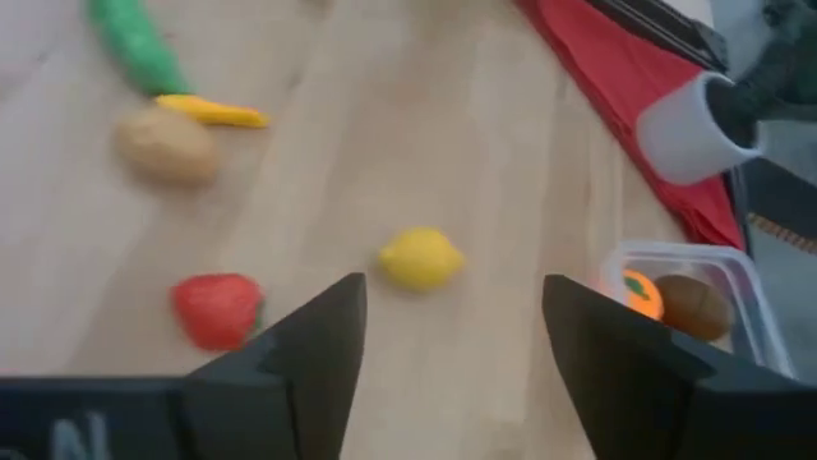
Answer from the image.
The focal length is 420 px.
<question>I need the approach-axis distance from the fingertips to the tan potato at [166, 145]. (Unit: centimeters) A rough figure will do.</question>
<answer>approx. 14 centimeters</answer>
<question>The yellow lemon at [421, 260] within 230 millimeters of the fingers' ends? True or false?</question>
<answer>true</answer>
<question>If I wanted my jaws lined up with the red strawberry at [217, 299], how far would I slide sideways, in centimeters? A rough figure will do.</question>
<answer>11 centimeters to the left</answer>
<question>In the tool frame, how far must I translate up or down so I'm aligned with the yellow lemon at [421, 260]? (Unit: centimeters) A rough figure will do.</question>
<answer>6 centimeters down</answer>
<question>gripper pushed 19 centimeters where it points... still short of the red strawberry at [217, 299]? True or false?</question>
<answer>false</answer>
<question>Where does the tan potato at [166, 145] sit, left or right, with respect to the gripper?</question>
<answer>left</answer>
